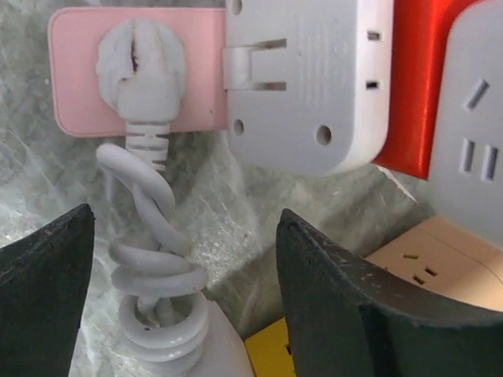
Operator: Does reaching the pink socket mean moving the hand left or right?
Robot: Left
Operator: How much more must the gripper move forward for its fingers to be level with the pink socket?
Robot: Approx. 2.5 cm
